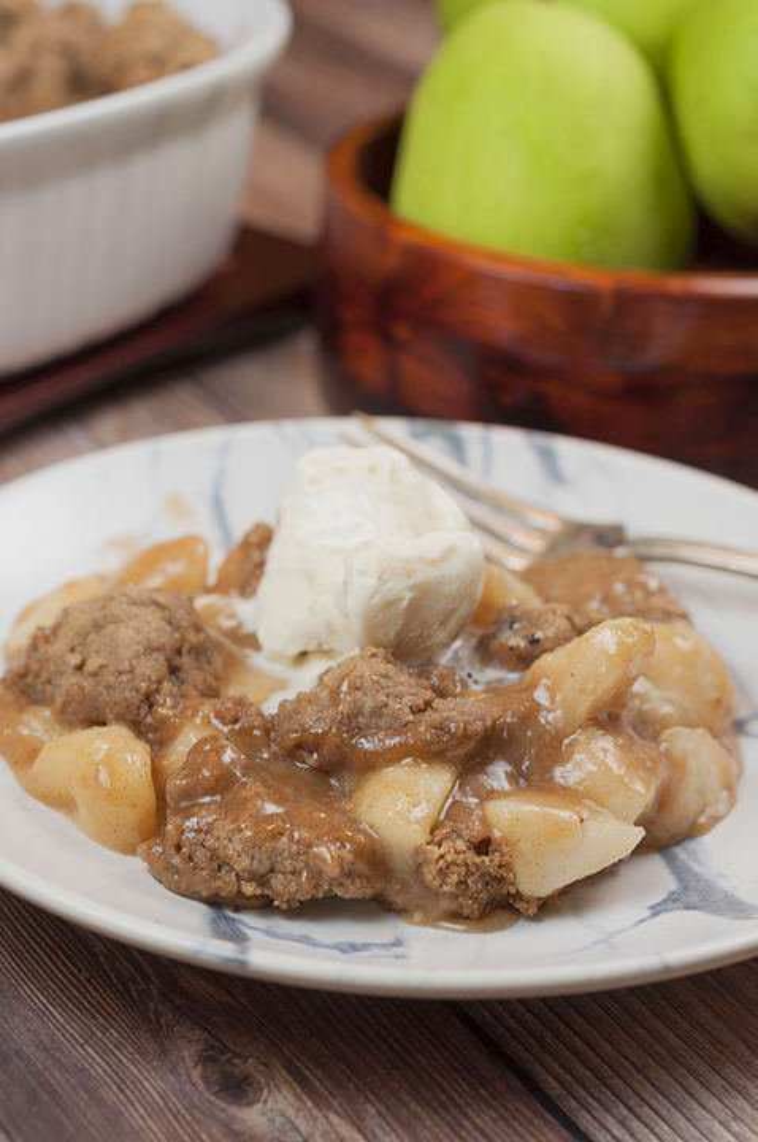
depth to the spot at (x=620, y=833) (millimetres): 374
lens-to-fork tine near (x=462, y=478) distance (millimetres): 500
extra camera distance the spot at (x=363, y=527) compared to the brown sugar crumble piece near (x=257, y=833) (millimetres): 58
